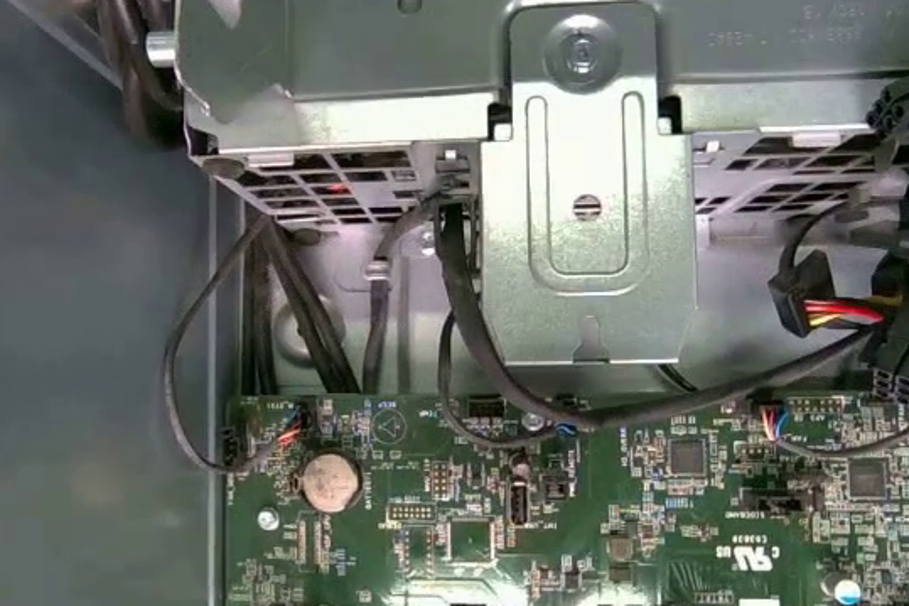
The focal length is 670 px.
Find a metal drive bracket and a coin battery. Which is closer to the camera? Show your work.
Metal drive bracket: pixel (582, 193), depth: about 15.2 cm
Coin battery: pixel (329, 478), depth: about 23.2 cm
Depths: 15.2 < 23.2
Closer: metal drive bracket
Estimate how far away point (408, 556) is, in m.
0.234
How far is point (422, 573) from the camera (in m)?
0.233
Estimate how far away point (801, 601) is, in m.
0.220
